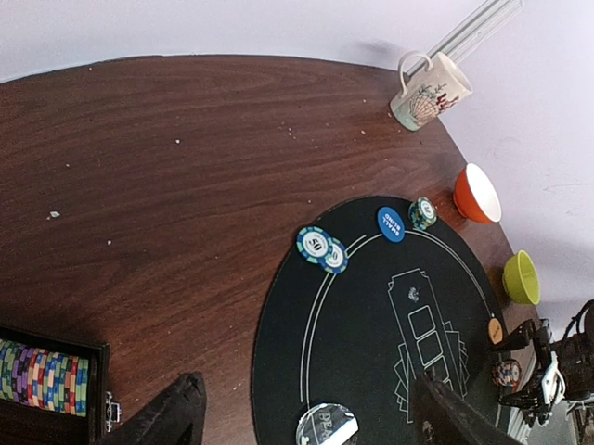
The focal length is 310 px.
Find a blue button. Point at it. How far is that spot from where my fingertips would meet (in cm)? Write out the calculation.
Where the fingertips would meet: pixel (309, 391), depth ~ 9.3 cm
Blue button: pixel (390, 223), depth ~ 39.2 cm
Ahead = object depth - fingertip depth = 39.2 - 9.3 = 29.9 cm
Right of the fingertips ~ 10.7 cm
Down from the fingertips ~ -6.3 cm
Straight-line distance = sqrt(ahead**2 + right**2 + down**2) = sqrt(29.9**2 + 10.7**2 + (-6.3)**2) = 32.4 cm
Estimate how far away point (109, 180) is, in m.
0.23
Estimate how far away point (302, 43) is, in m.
0.44
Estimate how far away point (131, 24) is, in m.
0.25
